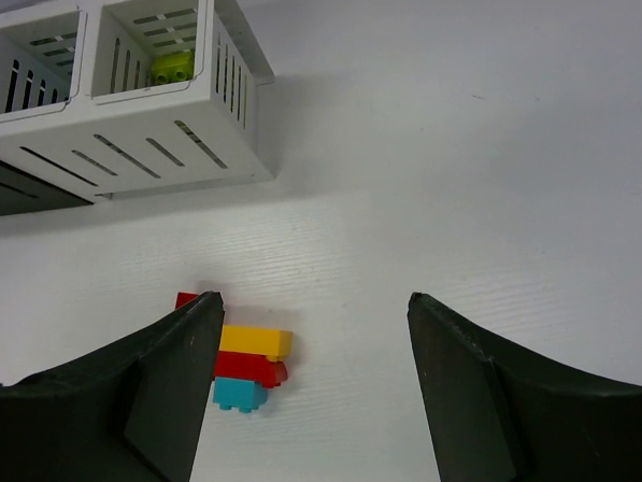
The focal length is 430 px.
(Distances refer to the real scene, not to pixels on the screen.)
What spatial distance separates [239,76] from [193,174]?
0.089 m

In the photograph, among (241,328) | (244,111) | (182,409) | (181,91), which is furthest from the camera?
(244,111)

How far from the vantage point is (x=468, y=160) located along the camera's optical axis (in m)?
0.344

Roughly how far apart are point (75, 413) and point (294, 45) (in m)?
0.404

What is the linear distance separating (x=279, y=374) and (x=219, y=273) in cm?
10.4

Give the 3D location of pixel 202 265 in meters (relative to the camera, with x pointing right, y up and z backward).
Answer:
(-0.104, -0.021, -0.371)

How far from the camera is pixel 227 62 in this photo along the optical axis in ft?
0.986

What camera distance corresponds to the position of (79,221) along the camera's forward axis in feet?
1.343

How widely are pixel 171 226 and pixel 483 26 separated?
329 millimetres

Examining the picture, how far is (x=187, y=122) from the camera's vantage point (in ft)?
0.903

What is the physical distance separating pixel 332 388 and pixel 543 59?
318mm

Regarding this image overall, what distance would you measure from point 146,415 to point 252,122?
1.024 ft

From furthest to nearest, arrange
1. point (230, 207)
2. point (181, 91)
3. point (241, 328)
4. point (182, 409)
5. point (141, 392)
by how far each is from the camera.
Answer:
point (230, 207)
point (241, 328)
point (181, 91)
point (182, 409)
point (141, 392)

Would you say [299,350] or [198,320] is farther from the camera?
[299,350]

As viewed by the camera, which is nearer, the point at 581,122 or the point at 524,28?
the point at 581,122

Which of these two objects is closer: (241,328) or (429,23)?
(241,328)

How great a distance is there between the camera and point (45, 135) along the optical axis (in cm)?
28.2

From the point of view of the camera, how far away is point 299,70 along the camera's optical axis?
39.7cm

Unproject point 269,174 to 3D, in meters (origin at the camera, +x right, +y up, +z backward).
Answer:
(-0.045, 0.057, -0.366)

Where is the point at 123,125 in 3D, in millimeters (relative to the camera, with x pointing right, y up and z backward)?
(-131, 76, -276)

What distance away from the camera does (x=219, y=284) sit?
1.191 feet

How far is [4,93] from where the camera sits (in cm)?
31.0

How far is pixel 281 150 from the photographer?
0.381 meters
